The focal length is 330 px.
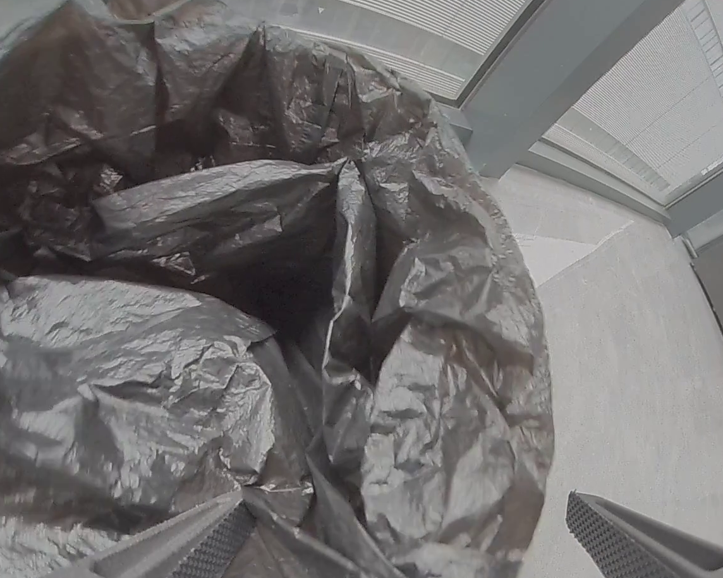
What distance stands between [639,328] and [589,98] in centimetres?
60.0

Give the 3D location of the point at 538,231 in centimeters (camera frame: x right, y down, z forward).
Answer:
(34.8, -12.4, 60.1)

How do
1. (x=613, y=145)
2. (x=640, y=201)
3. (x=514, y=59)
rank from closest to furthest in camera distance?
(x=514, y=59) → (x=613, y=145) → (x=640, y=201)

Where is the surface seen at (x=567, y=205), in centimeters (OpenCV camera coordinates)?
(51.6, -22.9, 73.8)

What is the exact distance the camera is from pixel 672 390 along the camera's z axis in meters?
0.582

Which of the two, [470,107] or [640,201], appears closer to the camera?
[470,107]

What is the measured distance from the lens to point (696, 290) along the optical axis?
1.128m

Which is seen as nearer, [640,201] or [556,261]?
[556,261]

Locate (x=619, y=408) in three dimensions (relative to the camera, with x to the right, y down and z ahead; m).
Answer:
(0.465, 0.206, 0.458)

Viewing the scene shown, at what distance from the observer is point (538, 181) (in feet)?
2.362

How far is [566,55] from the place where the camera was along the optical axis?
0.402m

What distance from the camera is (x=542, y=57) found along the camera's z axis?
0.439 m

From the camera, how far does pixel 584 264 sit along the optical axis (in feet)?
2.068

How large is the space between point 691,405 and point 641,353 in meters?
0.338

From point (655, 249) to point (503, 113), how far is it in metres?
1.014

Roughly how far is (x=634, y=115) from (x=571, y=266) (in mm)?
608

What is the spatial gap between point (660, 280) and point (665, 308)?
0.454ft

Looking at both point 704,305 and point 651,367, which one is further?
point 704,305

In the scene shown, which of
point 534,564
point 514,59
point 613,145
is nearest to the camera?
point 534,564

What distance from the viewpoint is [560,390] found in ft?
1.384

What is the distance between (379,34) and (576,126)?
62.0 centimetres

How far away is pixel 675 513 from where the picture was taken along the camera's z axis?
0.396 m

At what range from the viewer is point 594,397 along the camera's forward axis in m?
0.445
